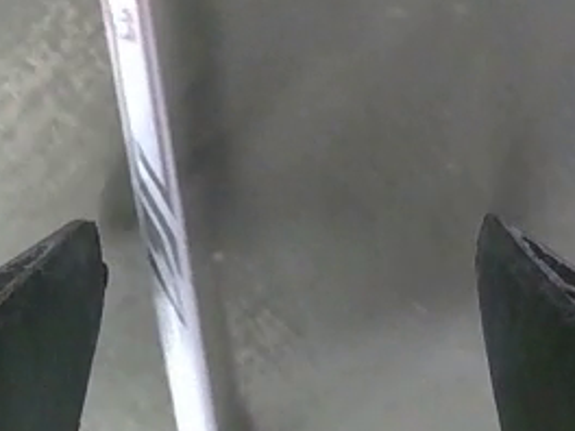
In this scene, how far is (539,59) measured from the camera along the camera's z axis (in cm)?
14.1

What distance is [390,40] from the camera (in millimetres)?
140

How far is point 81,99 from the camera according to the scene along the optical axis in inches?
5.74

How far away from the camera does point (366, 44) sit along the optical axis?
141mm

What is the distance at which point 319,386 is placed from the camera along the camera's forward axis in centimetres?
16.8

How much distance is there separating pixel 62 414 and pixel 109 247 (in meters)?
0.039

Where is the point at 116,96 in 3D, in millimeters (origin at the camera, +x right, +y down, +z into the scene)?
(-29, -20, 145)

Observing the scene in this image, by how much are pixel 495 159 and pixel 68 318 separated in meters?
0.075

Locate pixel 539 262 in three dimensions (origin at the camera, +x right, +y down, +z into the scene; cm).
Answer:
(3.6, 0.7, 12.2)

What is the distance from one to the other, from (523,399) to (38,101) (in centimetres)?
9.2

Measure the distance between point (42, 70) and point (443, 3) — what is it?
0.068 metres

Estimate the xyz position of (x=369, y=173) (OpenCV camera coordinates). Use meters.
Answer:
(0.014, -0.008, 0.150)

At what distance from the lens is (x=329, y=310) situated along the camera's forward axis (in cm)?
16.1

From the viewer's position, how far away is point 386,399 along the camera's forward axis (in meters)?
0.169

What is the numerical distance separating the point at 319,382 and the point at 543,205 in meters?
0.054

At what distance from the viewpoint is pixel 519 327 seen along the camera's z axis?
0.404 ft

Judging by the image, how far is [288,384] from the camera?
168 millimetres

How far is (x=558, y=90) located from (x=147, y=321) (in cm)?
8.5
